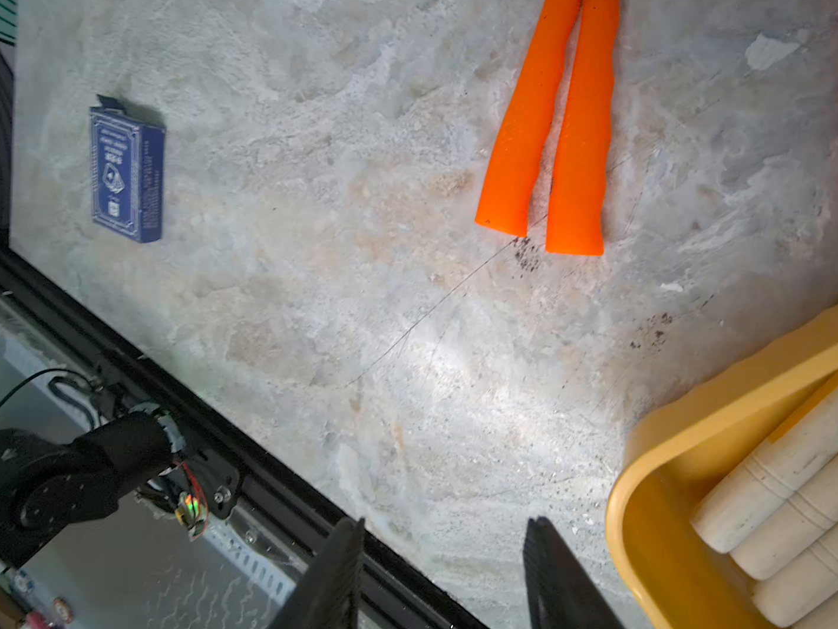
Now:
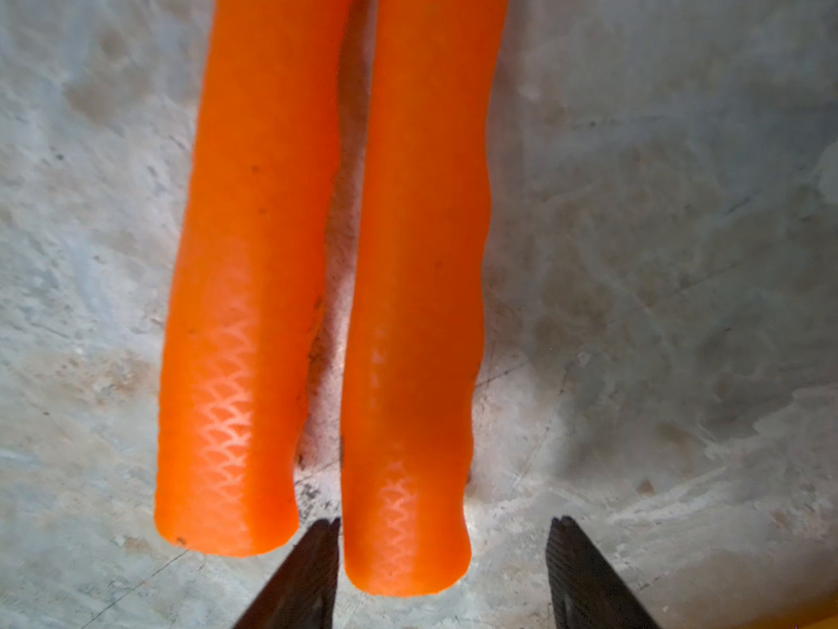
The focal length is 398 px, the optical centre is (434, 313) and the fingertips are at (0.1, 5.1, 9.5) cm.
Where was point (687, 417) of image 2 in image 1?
[711, 180]
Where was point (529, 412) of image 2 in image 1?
[632, 184]
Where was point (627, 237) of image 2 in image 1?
[670, 94]
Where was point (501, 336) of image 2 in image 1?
[618, 145]
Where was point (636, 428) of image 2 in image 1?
[685, 188]
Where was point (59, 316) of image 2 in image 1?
[446, 155]
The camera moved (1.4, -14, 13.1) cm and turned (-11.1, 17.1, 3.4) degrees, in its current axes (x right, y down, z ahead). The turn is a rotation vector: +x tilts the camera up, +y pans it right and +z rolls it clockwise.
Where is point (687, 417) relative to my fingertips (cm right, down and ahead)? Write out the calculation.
Match in image 1: (711, 180)
Lens distortion: small
Corrected for the turn = (711, 180) rotated by (11.1, -17.1, -3.4) degrees = (567, 102)
Shift in y = 102 − 417 = -315 px
Pixels from centre = 102 − 313 = -211 px
Depth = (focal length × move down − pixels from centre × move ahead) / shift = (398 × (-14) − (-211) × 13.1) / (-315) = (-5572 − (-2764.1)) / (-315) = -2807.9 / (-315) = 8.9 cm
Right of the camera = (x − centre x) × depth / focal length = (687 − 434) × 8.9 / 398 = 5.7 cm
Down from the camera = (y − centre y) × depth / focal length = (417 − 313) × 8.9 / 398 = 2.3 cm
Offset = (right, down, depth) − fingertips = (5.7, 2.3, 8.9) − (0.1, 5.1, 9.5) = (5.6, -2.8, -0.6) cm
Between the fingers? no
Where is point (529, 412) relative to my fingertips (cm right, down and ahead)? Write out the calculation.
Match in image 1: (632, 184)
Lens distortion: small, but non-square pixels can throw off triangulation
Estimated depth ≈ 9.8 cm
Right of the camera = (x − centre x) × depth / focal length = (529 − 434) × 9.8 / 398 = 2.3 cm
Down from the camera = (y − centre y) × depth / focal length = (412 − 313) × 9.8 / 398 = 2.4 cm
Offset = (right, down, depth) − fingertips = (2.3, 2.4, 9.8) − (0.1, 5.1, 9.5) = (2.2, -2.7, 0.3) cm
Between the fingers? no
